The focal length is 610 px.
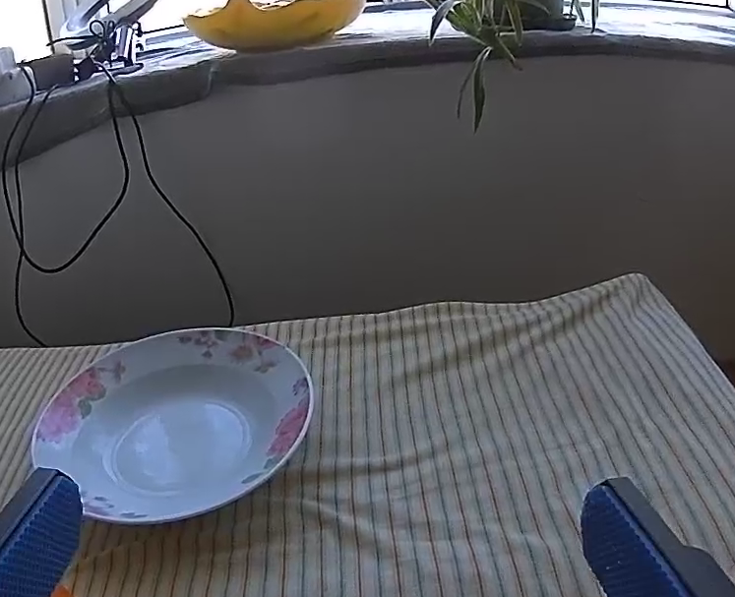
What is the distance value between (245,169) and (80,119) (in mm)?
184

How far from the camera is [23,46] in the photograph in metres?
1.023

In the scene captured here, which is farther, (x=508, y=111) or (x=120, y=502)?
(x=508, y=111)

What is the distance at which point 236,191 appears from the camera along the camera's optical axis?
2.007ft

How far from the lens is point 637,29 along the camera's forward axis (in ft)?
1.902

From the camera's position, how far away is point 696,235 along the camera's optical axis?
65.8 cm

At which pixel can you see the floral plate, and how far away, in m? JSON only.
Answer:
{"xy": [282, 419], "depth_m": 0.343}

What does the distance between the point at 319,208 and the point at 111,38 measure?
396mm

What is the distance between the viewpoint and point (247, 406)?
371mm

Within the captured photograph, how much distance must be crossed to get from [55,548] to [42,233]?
621 millimetres

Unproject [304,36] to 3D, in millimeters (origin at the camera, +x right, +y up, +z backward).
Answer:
(-60, 265, -572)

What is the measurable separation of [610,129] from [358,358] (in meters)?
0.384

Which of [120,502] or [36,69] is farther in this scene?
[36,69]

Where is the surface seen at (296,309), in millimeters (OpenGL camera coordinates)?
(-80, -12, -683)

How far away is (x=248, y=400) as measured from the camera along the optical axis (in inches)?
14.72

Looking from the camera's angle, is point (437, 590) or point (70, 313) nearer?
point (437, 590)

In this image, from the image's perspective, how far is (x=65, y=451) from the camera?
0.328 metres

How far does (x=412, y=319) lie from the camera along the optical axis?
45.5 cm
